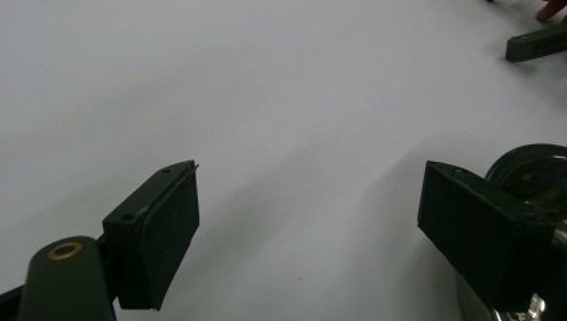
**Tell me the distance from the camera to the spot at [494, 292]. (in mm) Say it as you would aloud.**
seventy millimetres

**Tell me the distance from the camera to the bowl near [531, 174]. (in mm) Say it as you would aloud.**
one hundred forty-one millimetres

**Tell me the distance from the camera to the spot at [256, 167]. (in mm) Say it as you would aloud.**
one hundred fifty-seven millimetres

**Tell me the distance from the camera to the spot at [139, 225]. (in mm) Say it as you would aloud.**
sixty-four millimetres

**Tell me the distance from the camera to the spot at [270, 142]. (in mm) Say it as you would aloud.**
one hundred sixty-five millimetres

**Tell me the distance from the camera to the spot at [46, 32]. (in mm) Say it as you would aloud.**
one hundred sixty-one millimetres

